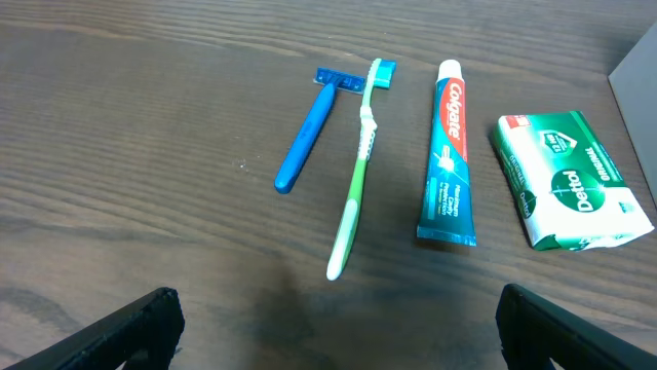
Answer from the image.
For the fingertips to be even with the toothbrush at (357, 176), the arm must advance 5 inches.
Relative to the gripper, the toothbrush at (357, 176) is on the right.
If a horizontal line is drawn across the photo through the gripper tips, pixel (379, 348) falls below it.
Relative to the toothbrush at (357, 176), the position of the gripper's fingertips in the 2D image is lower.
